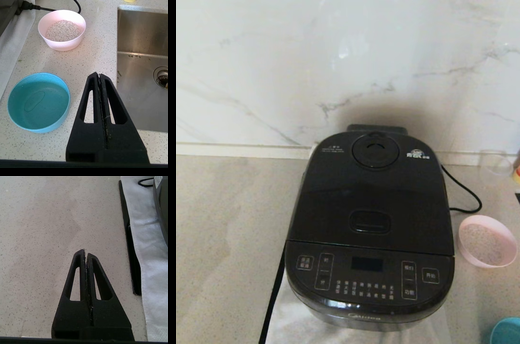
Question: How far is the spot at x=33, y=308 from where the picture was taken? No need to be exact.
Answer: Around 27 cm.

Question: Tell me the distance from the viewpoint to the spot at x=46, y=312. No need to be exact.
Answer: Around 27 cm.

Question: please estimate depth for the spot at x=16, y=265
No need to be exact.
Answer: Around 32 cm.

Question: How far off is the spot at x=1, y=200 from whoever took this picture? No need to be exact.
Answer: Around 42 cm.

